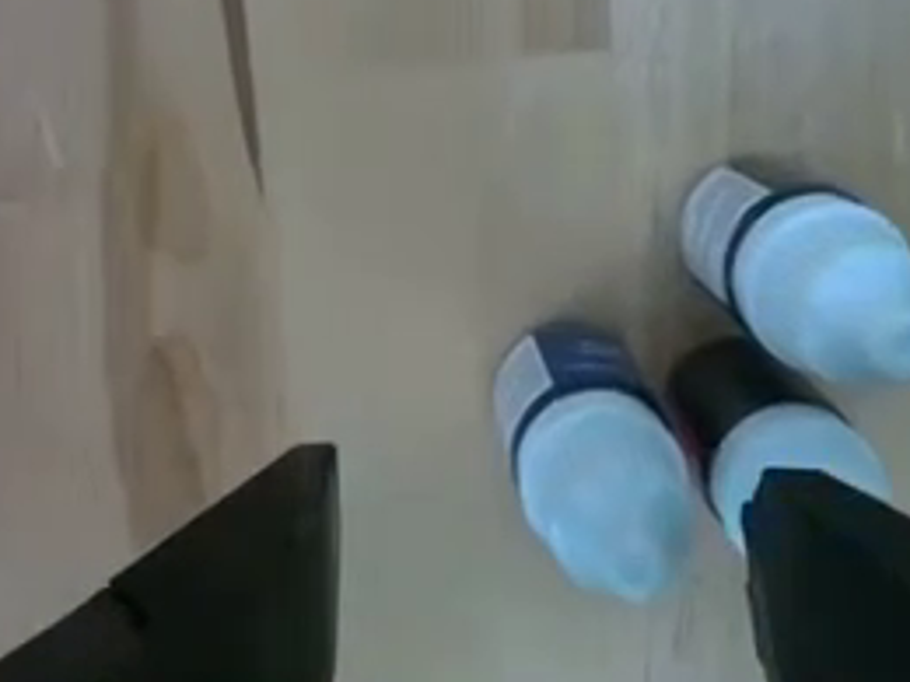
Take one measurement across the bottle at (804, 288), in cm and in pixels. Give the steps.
True size ~ 1.7 cm
Edges: (767, 345), (860, 205)
Apparent size = sqrt((860 - 767)**2 + (345 - 205)**2) = 168 px
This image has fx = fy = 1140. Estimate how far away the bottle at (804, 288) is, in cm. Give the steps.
Depth = focal length * true size / apparent size = 1140 * 1.7 / 168 = 11.5 cm
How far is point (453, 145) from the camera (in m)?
0.140
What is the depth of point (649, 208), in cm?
14.3
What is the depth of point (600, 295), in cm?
14.6
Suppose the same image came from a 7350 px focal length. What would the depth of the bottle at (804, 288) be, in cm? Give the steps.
Depth = focal length * true size / apparent size = 7350 * 1.7 / 168 = 74.4 cm
